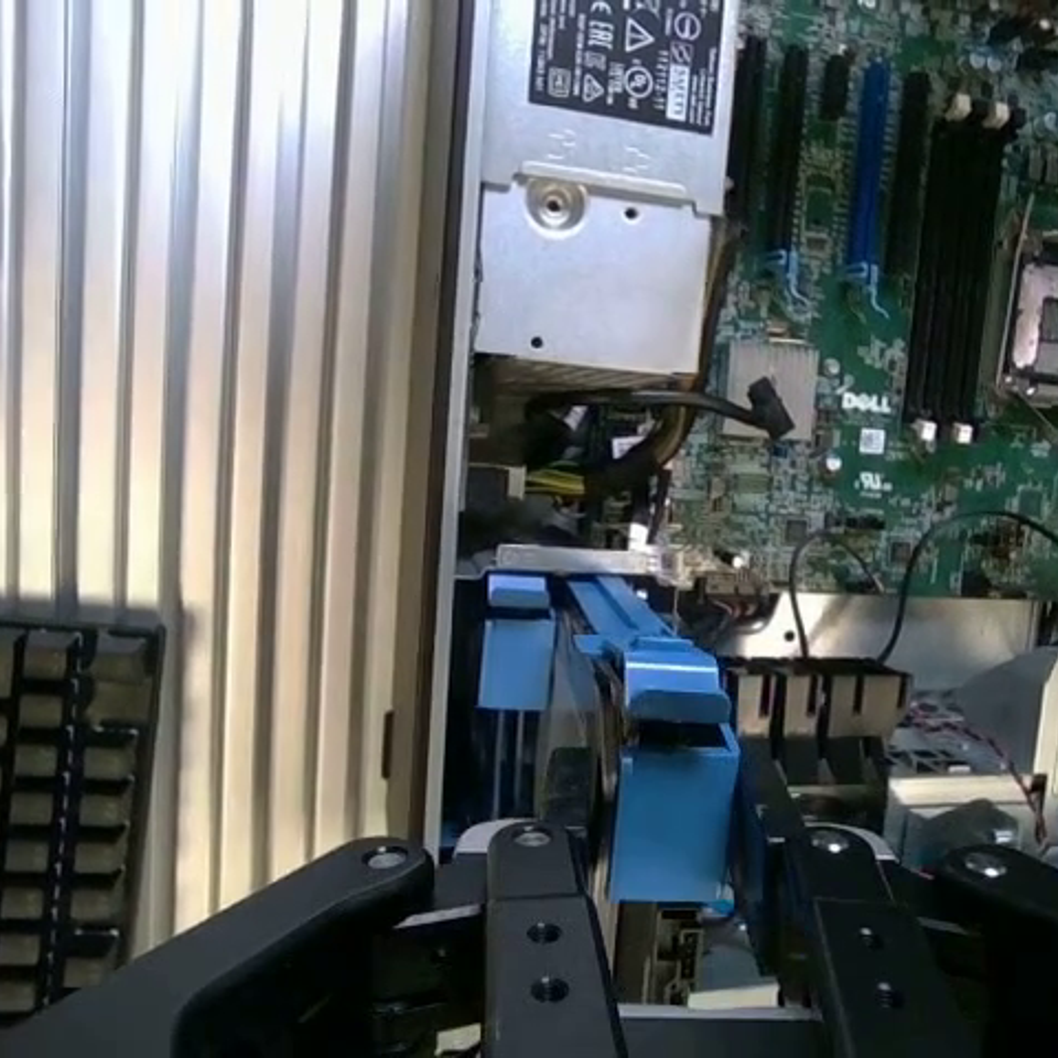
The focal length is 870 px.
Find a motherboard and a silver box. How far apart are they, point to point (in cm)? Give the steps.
Motherboard: pixel (948, 296), depth ≈ 42.3 cm
Silver box: pixel (600, 203), depth ≈ 23.1 cm
Difference across the image ≈ 17.5 cm
Depth difference = 42.3 - 23.1 = 19.2 cm
Distance = √(difference across the image² + depth difference²) = √(17.5² + 19.2²) = 26.0 cm
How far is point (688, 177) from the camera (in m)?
0.234
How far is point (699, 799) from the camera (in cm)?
13.8
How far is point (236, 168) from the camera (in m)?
0.364
